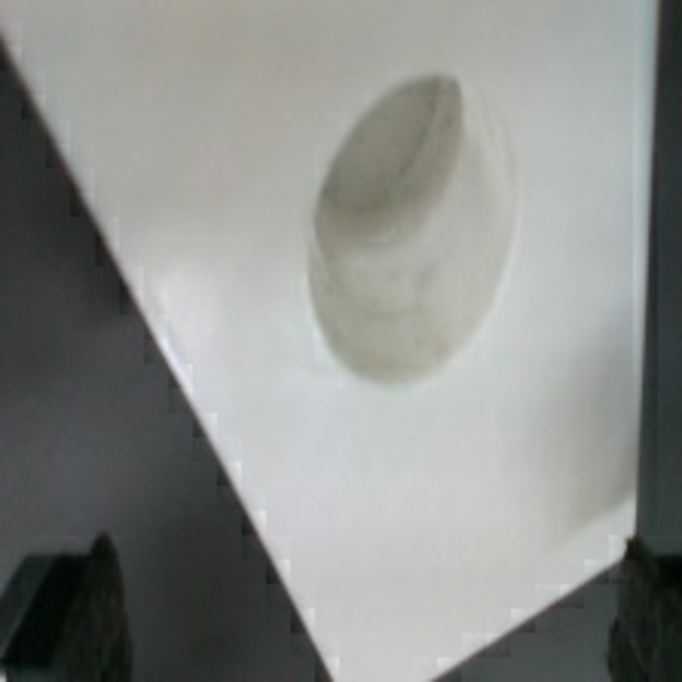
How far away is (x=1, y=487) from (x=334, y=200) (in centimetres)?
7.5

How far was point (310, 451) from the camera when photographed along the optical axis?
2.65 inches

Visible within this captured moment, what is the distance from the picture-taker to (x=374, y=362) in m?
0.07

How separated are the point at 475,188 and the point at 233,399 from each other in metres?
0.04

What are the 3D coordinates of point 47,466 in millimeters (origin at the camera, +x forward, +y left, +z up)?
(97, 58, -14)

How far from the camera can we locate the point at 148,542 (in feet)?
0.36

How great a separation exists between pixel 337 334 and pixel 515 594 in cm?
5.1

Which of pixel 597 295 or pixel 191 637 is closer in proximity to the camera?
pixel 597 295

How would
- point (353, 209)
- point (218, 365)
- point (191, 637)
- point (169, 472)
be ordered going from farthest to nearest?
point (191, 637), point (169, 472), point (353, 209), point (218, 365)

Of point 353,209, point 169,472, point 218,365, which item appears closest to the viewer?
point 218,365

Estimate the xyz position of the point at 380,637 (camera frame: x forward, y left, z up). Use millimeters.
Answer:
(88, -7, -30)

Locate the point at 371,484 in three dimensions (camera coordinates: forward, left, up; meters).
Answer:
(0.073, -0.005, -0.012)

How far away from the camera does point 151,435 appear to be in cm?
10.0

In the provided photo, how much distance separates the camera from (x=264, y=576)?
0.406ft

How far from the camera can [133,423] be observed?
0.319 feet

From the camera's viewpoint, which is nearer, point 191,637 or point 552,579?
point 552,579

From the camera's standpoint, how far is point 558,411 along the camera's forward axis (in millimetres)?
74

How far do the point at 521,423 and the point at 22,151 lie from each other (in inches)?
3.13

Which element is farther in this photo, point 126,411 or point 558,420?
point 126,411

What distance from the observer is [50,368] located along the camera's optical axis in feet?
0.29

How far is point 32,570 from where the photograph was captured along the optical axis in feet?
0.23
